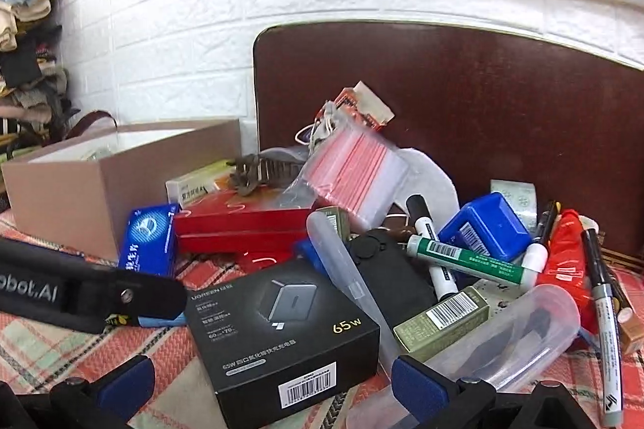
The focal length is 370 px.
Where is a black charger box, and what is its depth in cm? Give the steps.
Pixel: (281, 340)
Opposite edges: (204, 369), (359, 308)
Span in pixels = sqrt((359 - 204)**2 + (369 - 308)**2) = 167 px
Real span ~ 9.9 cm
Distance = focal length * real span / span in pixels = 370 * 9.9 / 167 = 21.9 cm
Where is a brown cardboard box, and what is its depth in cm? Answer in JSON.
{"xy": [108, 182], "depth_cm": 34.2}
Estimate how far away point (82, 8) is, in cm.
54.3
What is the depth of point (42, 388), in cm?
23.0
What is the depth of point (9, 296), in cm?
8.9
